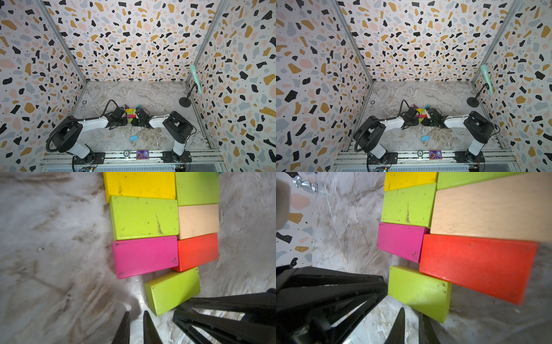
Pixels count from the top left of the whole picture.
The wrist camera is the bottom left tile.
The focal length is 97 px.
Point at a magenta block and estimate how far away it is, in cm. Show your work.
Location: (145, 257)
Endpoints: (143, 238), (148, 272)
Apparent size = √((148 - 143)² + (272 - 238)²) = 34 px
True size ≈ 2.8 cm
Distance = focal length × true size / apparent size = 97 × 2.8 / 34 = 8.0 cm
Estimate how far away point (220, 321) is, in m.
0.078
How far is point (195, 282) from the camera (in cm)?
10.6
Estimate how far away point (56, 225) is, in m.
0.071
